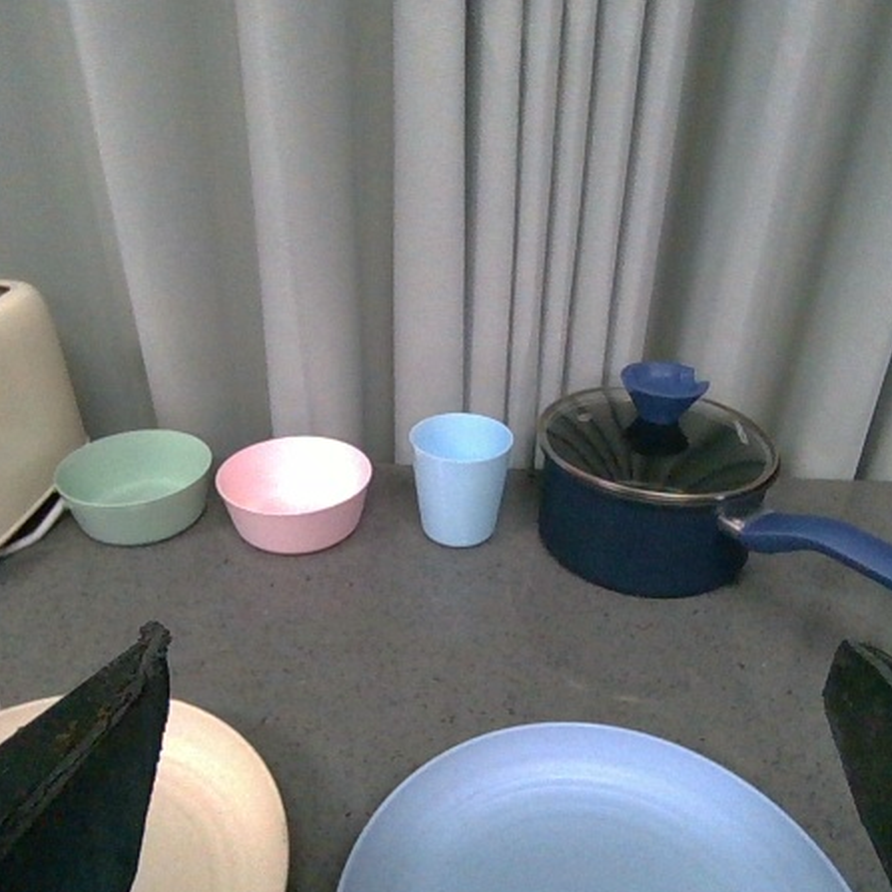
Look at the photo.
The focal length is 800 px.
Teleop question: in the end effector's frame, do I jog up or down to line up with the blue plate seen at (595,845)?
Down.
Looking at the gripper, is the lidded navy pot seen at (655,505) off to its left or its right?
Right.
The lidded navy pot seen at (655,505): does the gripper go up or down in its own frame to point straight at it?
Down.
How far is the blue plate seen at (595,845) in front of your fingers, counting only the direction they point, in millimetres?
~166 millimetres.
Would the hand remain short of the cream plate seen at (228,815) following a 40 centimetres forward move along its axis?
No.
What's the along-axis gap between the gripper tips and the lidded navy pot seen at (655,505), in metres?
~0.363 metres.
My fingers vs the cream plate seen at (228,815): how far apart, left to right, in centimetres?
Left by 10.2 centimetres.
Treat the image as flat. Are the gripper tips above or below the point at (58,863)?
Above.
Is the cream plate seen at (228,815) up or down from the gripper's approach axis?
Down.
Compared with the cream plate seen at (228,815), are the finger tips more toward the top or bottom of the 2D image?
Top.
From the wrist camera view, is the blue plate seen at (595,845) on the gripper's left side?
No.
